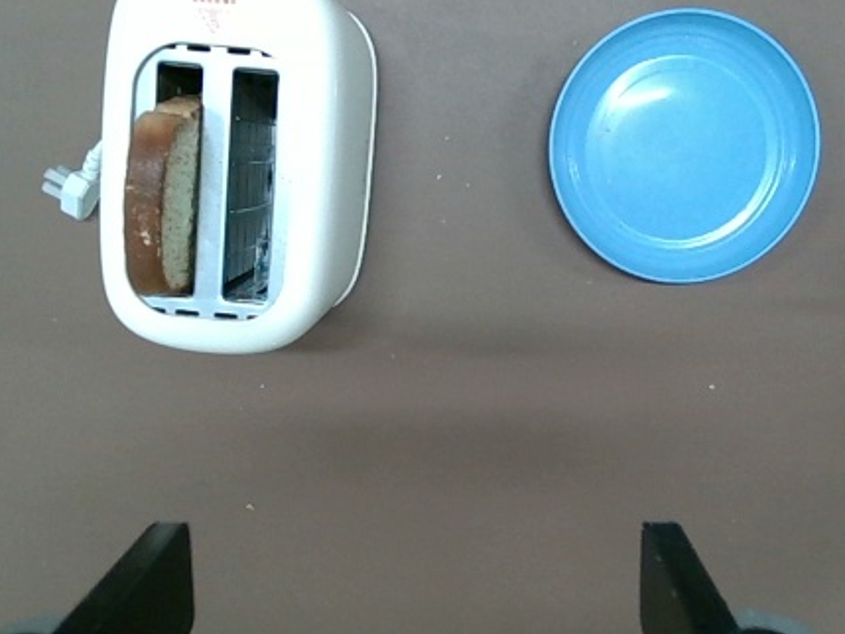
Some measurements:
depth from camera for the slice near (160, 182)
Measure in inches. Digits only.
14.8

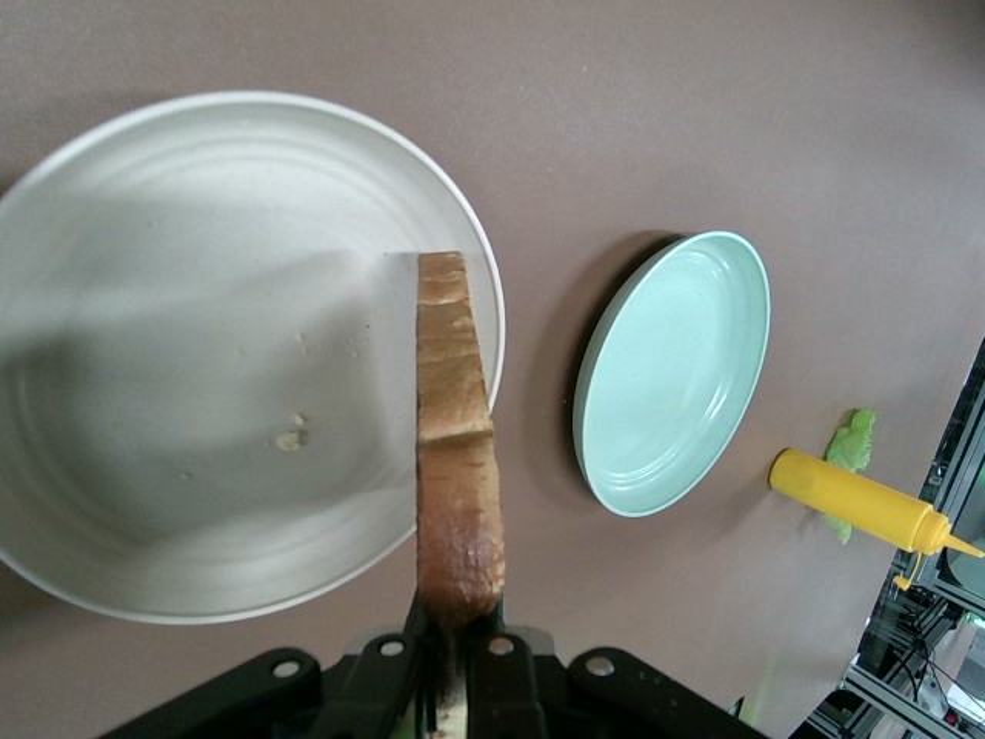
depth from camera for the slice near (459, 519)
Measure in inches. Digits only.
4.7

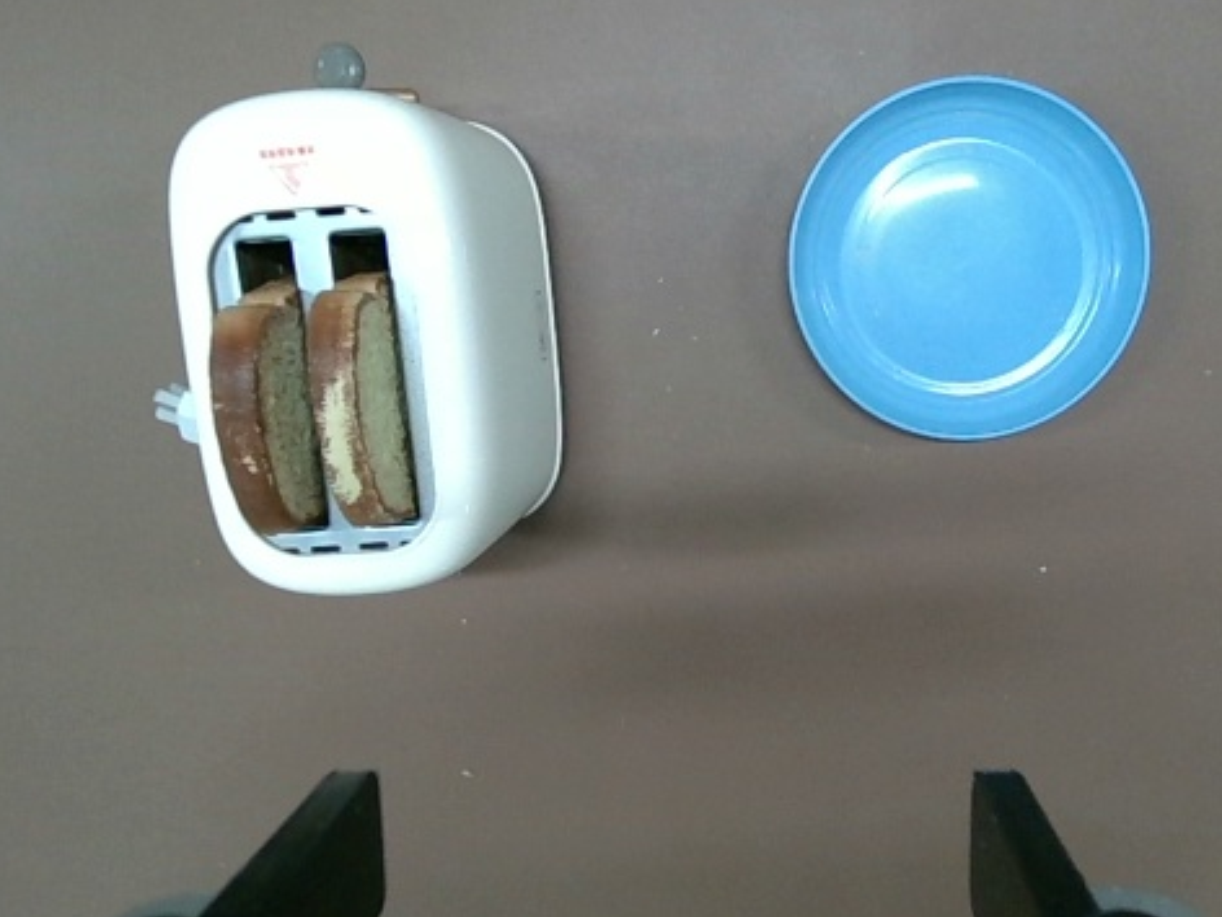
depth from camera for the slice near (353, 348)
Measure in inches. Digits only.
15.3

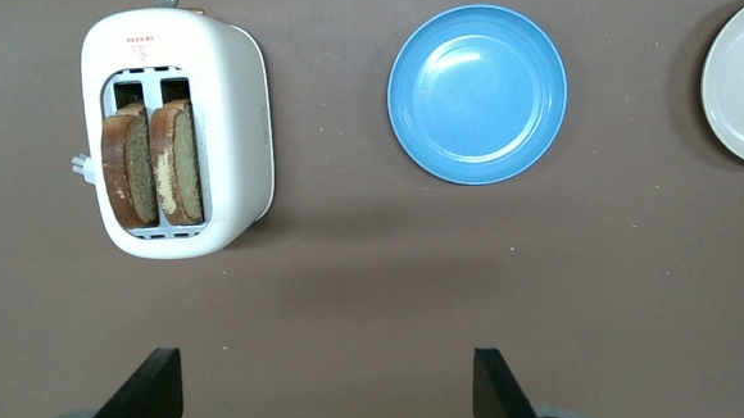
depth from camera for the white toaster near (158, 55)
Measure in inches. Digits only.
16.2

